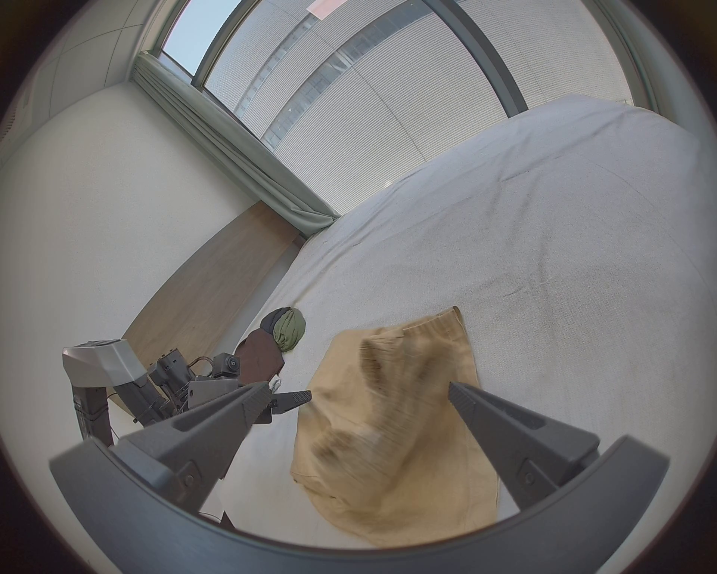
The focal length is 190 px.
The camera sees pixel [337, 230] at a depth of 1.018 meters.
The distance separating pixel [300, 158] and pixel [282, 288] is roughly 0.842 meters.
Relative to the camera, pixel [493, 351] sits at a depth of 0.174 meters.
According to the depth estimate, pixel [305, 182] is 1.167 meters from the camera.
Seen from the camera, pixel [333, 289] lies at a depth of 0.546 meters.
